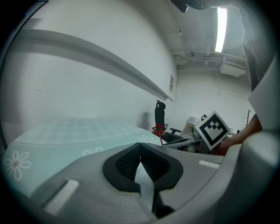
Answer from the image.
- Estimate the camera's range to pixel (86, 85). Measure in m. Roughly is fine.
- 0.56 metres.
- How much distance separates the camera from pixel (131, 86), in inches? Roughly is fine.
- 40 inches.
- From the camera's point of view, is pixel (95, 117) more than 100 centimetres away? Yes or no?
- No.
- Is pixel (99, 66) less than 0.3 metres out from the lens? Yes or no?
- No.
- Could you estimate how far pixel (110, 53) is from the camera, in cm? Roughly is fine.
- 52 centimetres.
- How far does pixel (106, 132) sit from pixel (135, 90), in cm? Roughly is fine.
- 84 centimetres.
